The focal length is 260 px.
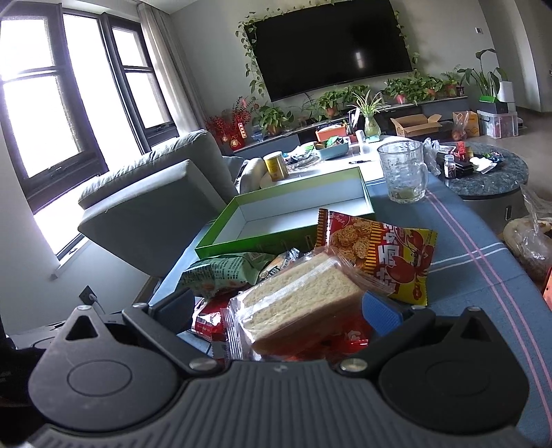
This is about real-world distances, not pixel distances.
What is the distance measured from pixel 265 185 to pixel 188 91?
1738mm

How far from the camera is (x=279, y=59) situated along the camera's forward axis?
2.082m

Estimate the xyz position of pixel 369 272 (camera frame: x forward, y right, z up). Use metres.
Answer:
(0.242, 0.090, -0.043)

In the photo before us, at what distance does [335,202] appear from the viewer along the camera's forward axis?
49.5cm

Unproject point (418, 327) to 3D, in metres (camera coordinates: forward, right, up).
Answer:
(0.069, 0.045, -0.032)

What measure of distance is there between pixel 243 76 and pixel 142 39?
113.8 centimetres

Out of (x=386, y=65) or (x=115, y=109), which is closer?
(x=115, y=109)

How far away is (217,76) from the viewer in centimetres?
219.4

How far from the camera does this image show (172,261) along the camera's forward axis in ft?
3.031

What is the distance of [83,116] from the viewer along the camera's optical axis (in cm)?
107.6

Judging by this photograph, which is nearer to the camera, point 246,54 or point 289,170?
point 289,170

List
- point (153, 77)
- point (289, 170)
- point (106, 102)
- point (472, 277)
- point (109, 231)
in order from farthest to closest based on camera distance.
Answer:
point (153, 77), point (106, 102), point (289, 170), point (109, 231), point (472, 277)

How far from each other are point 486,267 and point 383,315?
0.234 m

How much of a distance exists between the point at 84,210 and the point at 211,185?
0.503 metres

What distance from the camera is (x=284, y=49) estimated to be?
202.7 centimetres

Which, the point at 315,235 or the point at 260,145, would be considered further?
the point at 260,145

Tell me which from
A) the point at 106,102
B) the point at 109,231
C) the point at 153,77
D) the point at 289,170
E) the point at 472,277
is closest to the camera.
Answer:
the point at 472,277

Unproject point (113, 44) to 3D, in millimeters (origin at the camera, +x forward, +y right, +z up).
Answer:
(1316, -1317, 1463)

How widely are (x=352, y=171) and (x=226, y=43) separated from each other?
241.1 cm

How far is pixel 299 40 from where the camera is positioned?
197.1 centimetres

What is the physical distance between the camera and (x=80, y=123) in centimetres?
106.3

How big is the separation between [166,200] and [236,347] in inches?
21.96

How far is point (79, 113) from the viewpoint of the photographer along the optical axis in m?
1.043
